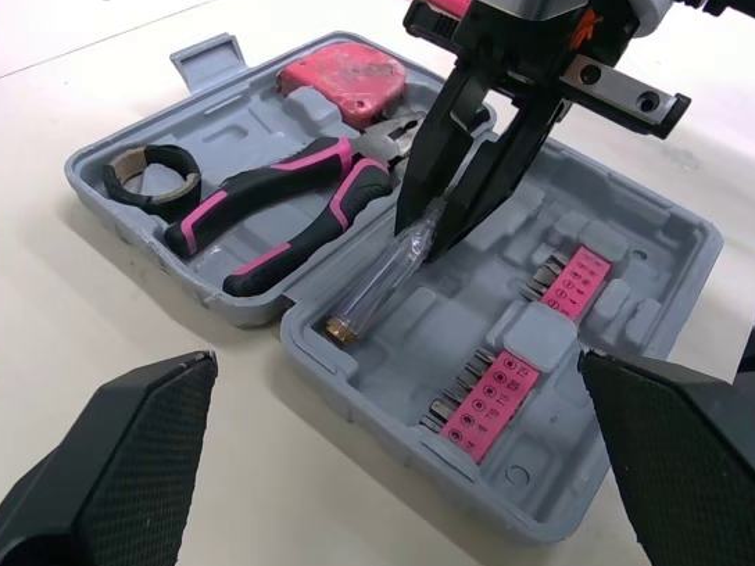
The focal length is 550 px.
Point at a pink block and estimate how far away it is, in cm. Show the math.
Location: (339, 82)
Edge pixels: (303, 58), (397, 103)
Span in pixels = sqrt((397 - 303)**2 + (103 - 58)**2) = 104 px
True span ~ 5.9 cm
Depth = focal length * true span / span in pixels = 550 * 5.9 / 104 = 31.2 cm
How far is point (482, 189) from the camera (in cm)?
19.9
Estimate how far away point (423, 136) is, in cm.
20.5
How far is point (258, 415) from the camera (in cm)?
19.4
